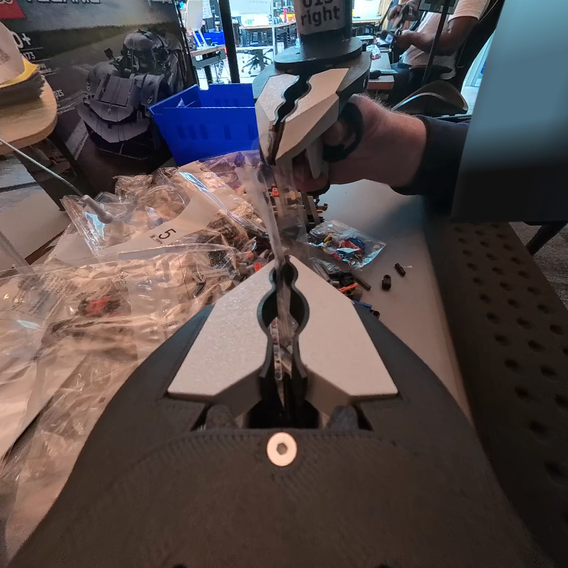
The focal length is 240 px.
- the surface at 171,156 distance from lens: 0.537 meters
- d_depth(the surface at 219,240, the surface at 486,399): 0.122 meters
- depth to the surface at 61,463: 0.164 meters
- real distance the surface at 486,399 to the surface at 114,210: 0.426 meters
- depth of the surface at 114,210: 0.306 meters
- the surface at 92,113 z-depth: 0.364 meters
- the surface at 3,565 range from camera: 0.134 meters
